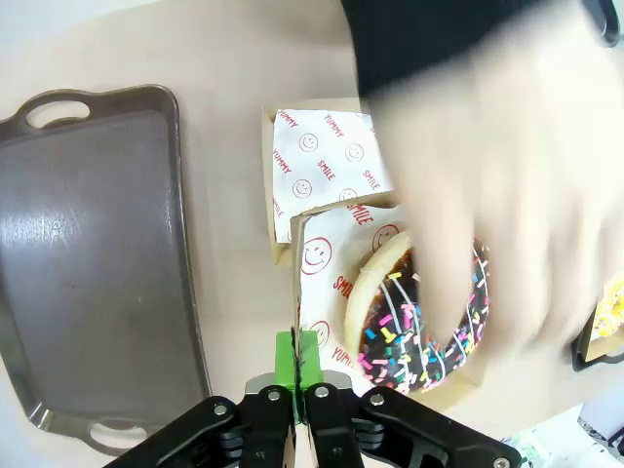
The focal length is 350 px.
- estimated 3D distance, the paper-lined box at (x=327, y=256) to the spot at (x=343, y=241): 1.0 cm
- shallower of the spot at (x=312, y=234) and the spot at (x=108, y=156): The spot at (x=312, y=234)
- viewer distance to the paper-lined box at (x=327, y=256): 14.0 cm
